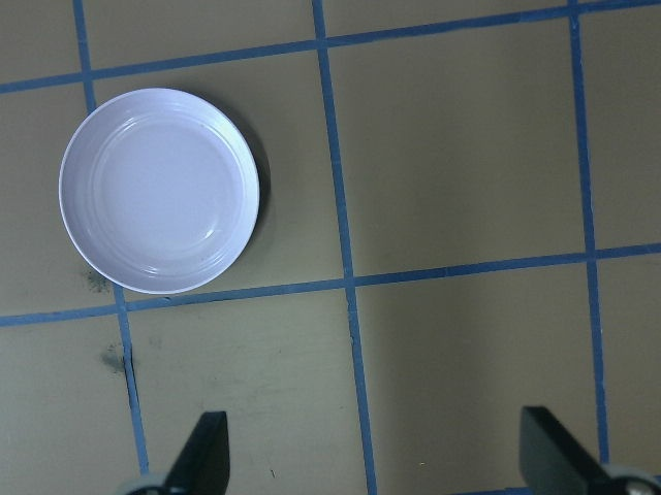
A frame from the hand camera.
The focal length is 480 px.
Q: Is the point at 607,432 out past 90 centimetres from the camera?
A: Nope
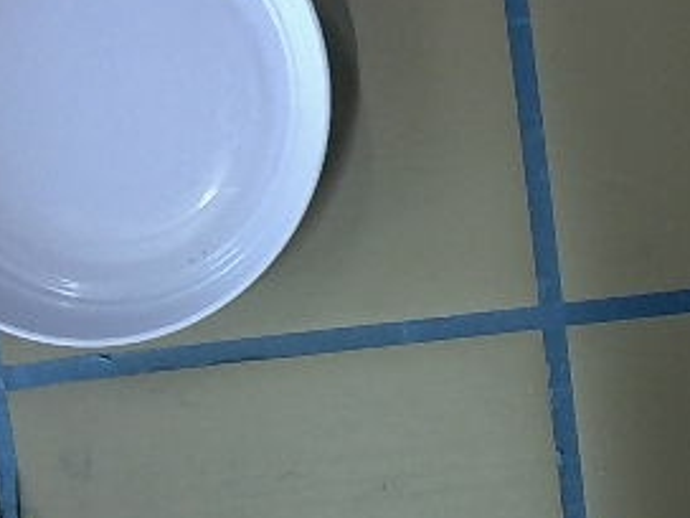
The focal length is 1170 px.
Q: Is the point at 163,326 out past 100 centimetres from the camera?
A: Nope
